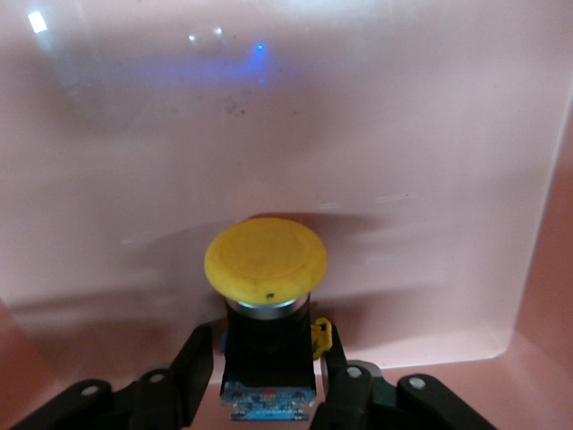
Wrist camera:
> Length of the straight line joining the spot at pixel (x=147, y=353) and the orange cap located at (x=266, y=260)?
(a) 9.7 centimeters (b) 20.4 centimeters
a
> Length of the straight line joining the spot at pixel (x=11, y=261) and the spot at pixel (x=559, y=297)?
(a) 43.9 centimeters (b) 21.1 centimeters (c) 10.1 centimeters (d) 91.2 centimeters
b
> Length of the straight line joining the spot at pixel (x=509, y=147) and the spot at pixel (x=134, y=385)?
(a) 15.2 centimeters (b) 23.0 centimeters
a
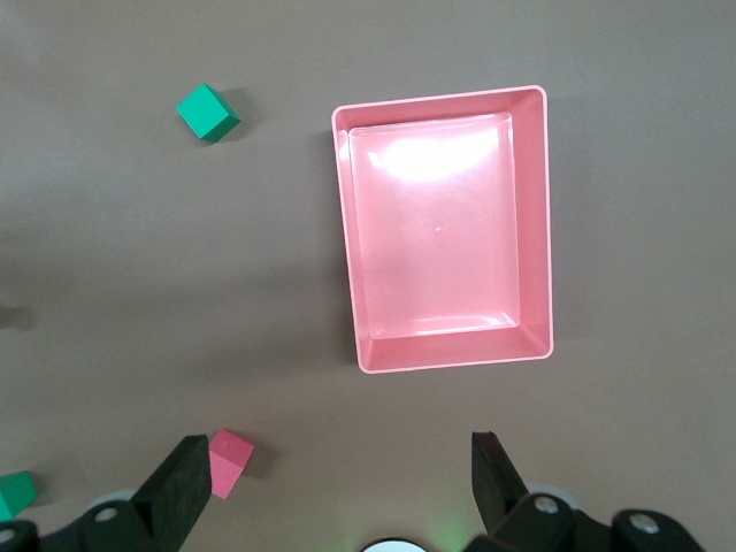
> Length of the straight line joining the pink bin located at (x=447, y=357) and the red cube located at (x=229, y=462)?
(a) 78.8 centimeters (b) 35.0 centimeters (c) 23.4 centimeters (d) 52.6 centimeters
b
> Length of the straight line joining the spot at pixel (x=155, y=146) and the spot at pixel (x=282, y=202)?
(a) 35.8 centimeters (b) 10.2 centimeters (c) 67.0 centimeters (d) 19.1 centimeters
d
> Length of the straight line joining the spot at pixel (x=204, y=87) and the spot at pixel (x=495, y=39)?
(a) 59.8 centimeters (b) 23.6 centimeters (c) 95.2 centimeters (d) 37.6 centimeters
d
